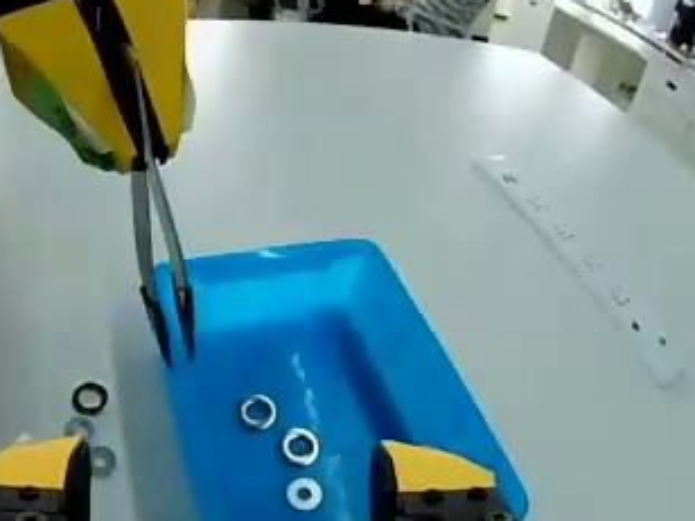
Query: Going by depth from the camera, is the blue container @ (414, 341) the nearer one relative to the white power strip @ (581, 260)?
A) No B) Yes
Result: B
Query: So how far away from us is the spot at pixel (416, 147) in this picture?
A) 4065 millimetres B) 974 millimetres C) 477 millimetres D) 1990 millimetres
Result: C
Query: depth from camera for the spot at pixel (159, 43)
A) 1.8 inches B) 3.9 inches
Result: B
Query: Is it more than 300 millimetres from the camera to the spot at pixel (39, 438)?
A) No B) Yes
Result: A
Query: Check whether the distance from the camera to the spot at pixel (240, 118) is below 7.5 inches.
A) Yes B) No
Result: B
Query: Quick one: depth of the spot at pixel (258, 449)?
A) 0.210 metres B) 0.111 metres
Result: A
